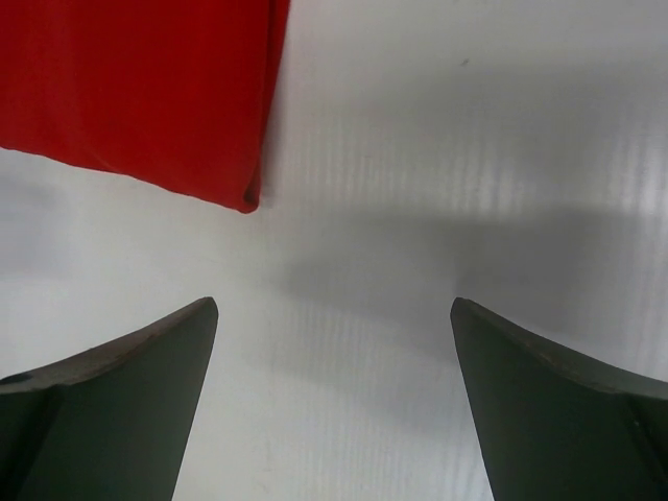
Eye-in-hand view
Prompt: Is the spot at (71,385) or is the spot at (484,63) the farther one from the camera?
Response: spot at (484,63)

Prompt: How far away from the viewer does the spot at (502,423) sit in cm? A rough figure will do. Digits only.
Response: 11

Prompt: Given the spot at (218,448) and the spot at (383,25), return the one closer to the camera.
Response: spot at (383,25)

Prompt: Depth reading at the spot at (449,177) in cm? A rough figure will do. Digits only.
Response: 15

